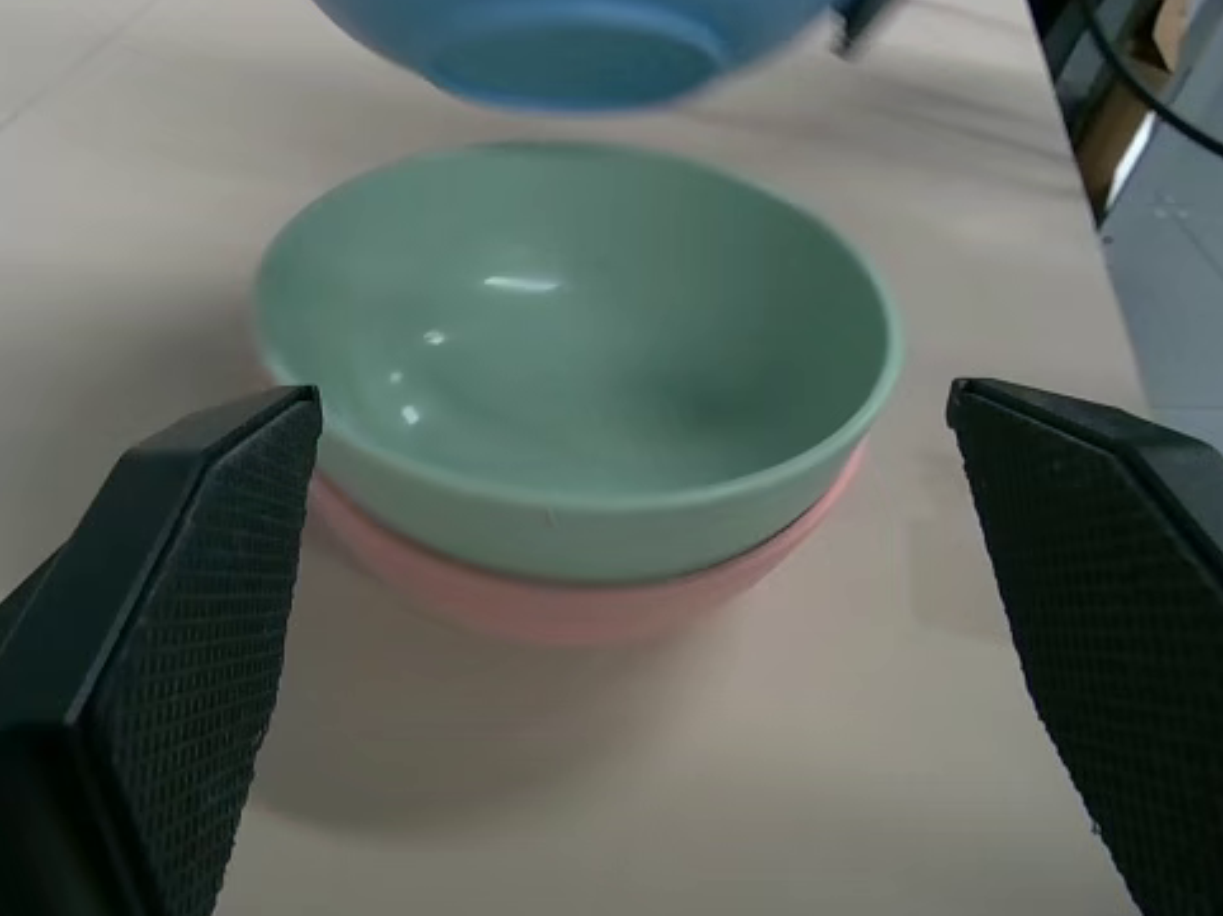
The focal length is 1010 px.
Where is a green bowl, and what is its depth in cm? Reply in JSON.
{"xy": [584, 353], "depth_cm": 26.9}
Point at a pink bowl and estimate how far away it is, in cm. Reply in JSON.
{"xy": [572, 592], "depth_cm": 18.0}
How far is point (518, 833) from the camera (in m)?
0.191
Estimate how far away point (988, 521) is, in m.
0.096
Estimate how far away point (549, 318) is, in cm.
27.6
